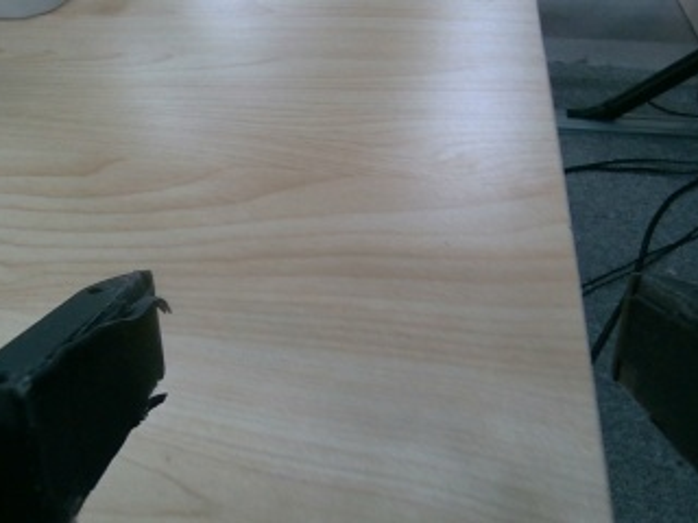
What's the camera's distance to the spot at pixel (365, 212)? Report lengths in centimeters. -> 18.8
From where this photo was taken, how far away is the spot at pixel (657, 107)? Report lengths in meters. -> 1.221
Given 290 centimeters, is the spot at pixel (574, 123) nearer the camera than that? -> Yes
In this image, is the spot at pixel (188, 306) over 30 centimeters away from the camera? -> No
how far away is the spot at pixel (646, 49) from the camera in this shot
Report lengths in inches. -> 53.3
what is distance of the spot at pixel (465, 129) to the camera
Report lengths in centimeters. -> 21.9
